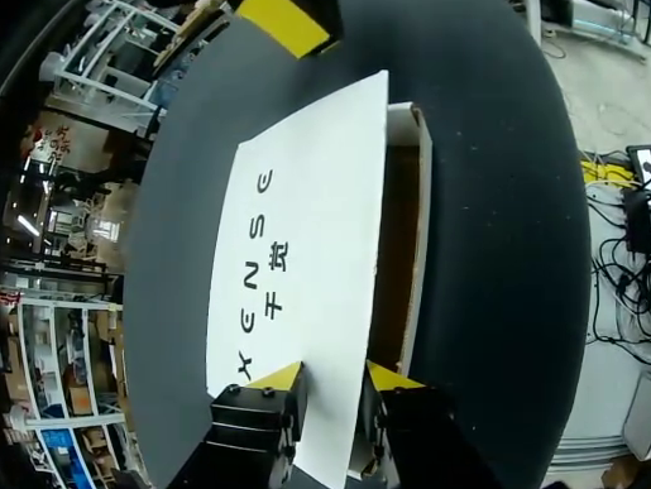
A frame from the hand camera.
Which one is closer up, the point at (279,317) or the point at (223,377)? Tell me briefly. The point at (279,317).
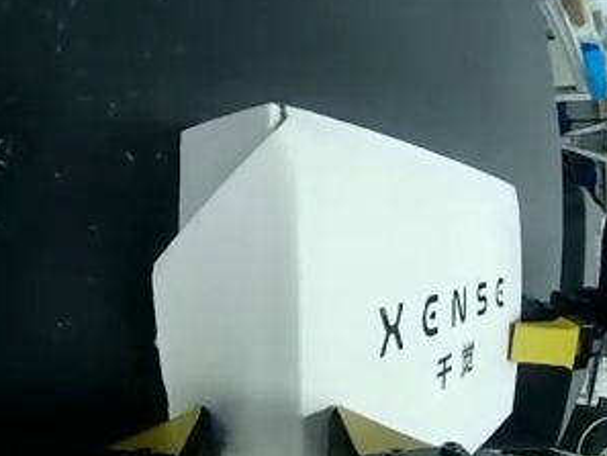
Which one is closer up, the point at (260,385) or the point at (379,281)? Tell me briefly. The point at (260,385).
